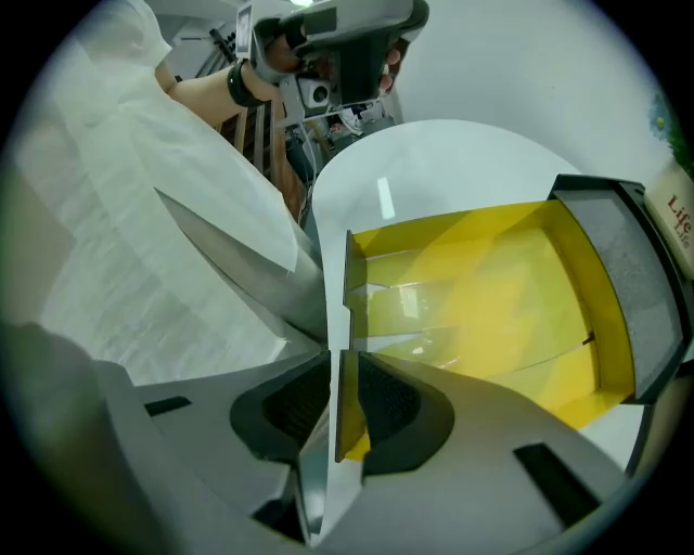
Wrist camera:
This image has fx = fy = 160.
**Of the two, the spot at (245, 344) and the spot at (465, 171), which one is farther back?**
spot at (465, 171)

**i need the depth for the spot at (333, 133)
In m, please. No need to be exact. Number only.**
1.67

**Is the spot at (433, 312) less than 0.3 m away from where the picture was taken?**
Yep.

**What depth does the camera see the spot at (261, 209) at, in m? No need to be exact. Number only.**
0.18

